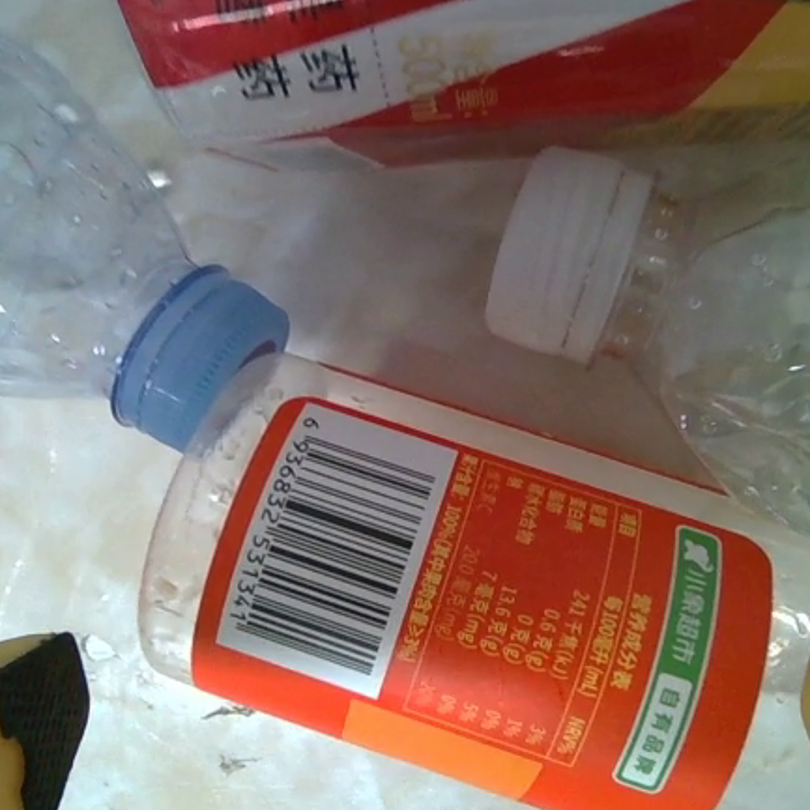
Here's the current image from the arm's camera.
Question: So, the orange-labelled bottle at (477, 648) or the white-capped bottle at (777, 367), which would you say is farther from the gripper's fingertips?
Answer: The white-capped bottle.

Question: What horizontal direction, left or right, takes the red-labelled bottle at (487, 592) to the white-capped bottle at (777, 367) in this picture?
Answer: Right.

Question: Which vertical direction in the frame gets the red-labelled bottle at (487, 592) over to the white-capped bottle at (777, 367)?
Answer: Up.

